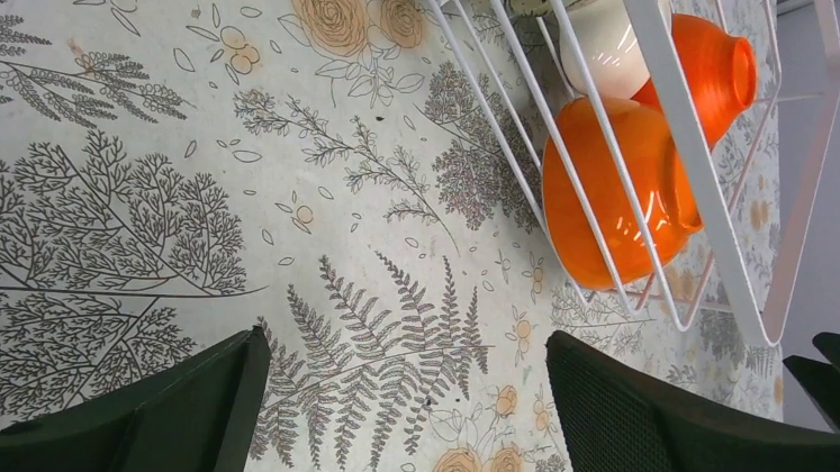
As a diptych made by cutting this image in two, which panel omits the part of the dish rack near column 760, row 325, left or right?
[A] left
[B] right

[A]

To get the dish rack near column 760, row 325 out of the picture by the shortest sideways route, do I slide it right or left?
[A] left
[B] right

[B]

